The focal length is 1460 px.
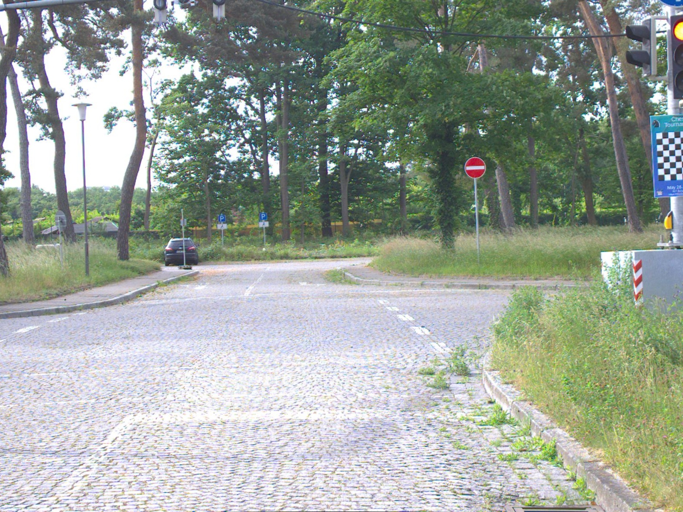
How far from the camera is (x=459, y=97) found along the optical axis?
42.8 meters

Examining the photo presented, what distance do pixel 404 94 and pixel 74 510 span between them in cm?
3863

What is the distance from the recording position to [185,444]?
10398 mm

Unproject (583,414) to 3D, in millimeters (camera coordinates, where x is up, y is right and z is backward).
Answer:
(-1103, 1692, -10241)

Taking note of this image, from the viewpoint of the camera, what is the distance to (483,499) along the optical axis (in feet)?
27.6

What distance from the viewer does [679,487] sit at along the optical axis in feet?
24.3

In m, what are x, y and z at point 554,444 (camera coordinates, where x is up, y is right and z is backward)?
(-1.30, 1.48, -10.17)

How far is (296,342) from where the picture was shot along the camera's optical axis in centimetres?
1955

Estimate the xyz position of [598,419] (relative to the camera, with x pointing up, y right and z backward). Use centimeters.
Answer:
(-106, 168, -961)

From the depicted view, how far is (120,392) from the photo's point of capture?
14.0m

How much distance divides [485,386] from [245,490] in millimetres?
5929

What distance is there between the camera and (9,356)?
62.4 ft

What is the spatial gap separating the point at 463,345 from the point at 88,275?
85.1 ft

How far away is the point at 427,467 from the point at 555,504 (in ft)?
3.76

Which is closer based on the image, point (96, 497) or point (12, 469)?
point (96, 497)

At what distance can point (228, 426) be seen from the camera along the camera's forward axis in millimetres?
11301

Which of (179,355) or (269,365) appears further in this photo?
(179,355)

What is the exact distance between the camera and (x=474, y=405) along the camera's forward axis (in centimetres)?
1290

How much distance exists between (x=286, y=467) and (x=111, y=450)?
151cm

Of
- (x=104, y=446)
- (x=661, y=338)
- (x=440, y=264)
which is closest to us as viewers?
(x=104, y=446)

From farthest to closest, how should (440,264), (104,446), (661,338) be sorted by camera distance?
1. (440,264)
2. (661,338)
3. (104,446)

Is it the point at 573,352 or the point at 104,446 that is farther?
the point at 573,352

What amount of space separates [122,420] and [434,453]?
10.0 feet
